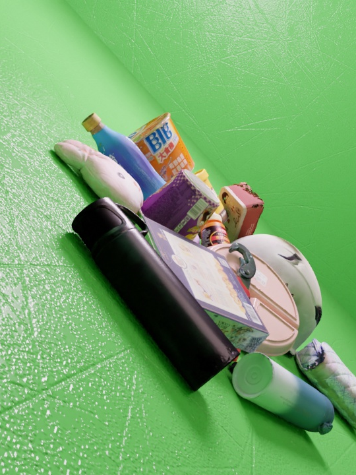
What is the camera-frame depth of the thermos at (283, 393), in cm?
87.6
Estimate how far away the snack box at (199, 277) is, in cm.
86.6
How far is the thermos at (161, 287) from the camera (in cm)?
71.1
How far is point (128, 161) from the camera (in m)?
1.018
